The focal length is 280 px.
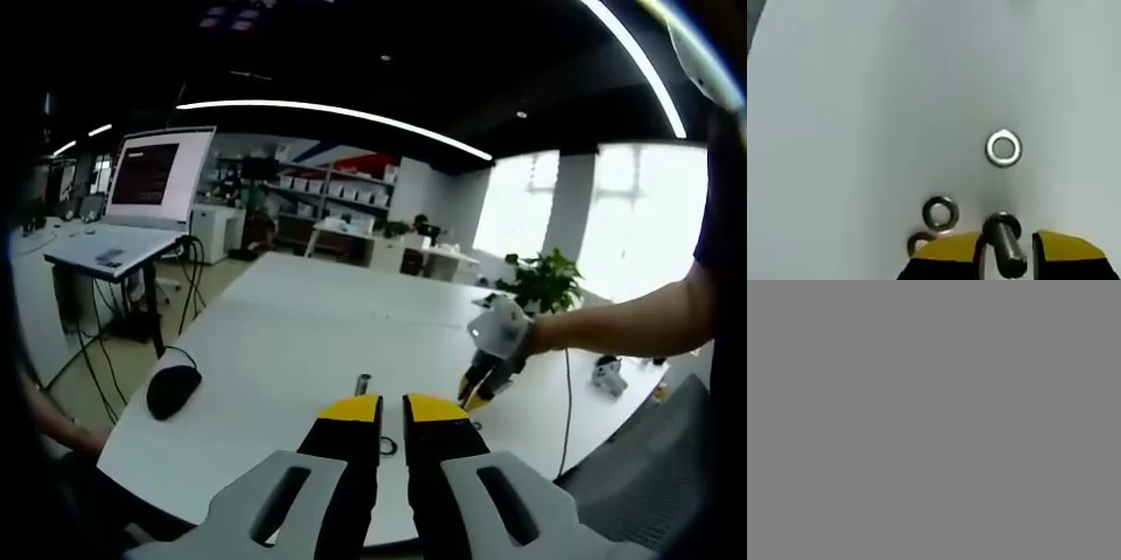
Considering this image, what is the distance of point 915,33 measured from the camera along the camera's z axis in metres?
0.155

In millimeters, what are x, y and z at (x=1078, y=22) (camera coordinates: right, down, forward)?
(86, -72, 139)

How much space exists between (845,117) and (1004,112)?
0.091 metres

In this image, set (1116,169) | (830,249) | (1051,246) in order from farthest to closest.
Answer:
(830,249), (1116,169), (1051,246)

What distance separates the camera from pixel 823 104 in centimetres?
16.1

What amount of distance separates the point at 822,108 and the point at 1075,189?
0.155 metres

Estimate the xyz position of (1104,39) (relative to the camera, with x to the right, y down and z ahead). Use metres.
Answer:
(0.102, -0.061, 0.136)

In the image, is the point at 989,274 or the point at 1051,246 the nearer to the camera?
the point at 1051,246

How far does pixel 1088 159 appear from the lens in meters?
0.132

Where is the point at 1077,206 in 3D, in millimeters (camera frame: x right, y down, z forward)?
(75, 38, 131)

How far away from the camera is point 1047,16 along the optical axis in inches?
5.62

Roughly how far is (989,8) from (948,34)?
0.100 feet

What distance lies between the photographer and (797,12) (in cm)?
17.4

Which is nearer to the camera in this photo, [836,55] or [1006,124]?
[1006,124]

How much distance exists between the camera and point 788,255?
0.157m

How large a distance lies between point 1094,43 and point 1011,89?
61 millimetres

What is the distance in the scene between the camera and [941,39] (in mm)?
152

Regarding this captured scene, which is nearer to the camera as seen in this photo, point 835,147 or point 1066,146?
point 1066,146

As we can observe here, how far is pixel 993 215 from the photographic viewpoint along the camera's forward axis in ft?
0.453

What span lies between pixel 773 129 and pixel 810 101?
0.120ft

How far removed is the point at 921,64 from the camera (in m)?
0.152

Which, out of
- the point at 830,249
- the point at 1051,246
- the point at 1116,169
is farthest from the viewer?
the point at 830,249

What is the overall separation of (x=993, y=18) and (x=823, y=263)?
184 millimetres
